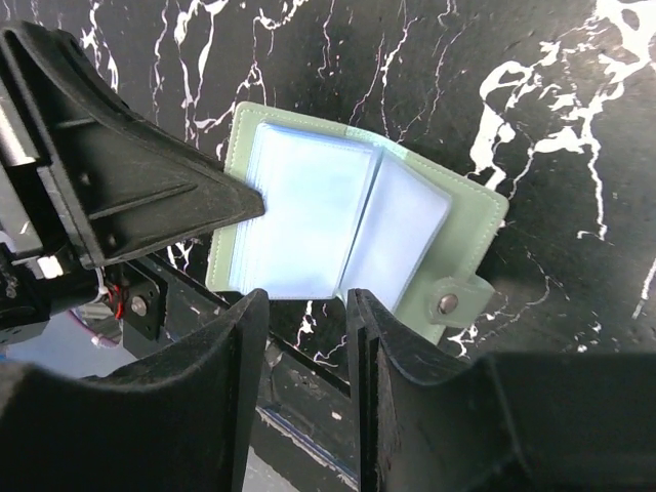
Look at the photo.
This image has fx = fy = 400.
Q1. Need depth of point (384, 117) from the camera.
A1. Looks like 8.5 inches.

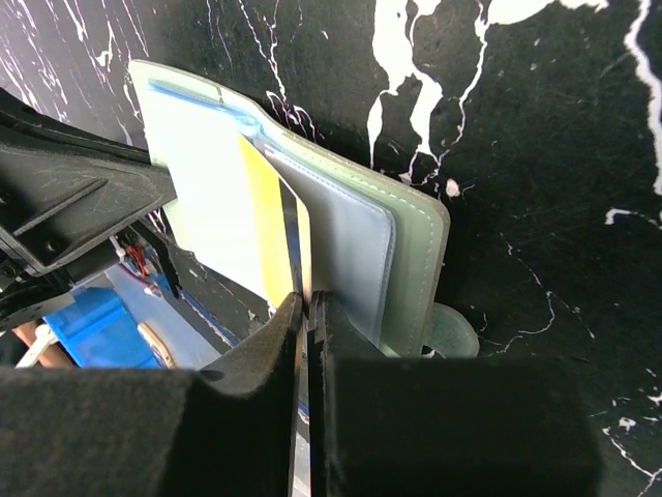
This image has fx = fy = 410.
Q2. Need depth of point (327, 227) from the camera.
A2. Looks like 5.2 inches.

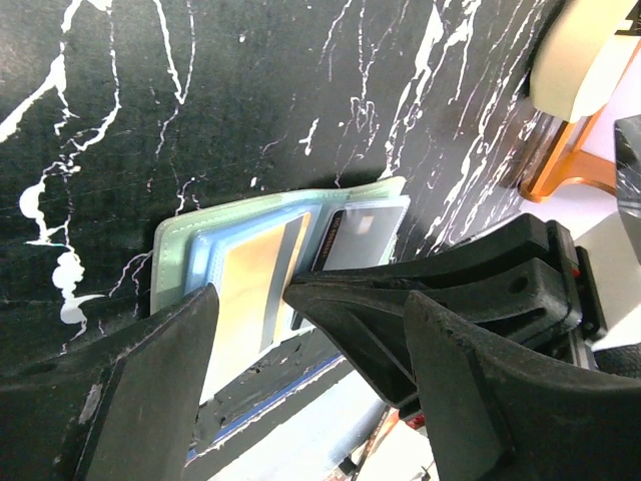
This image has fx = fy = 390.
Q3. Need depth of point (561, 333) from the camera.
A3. Looks like 5.2 inches.

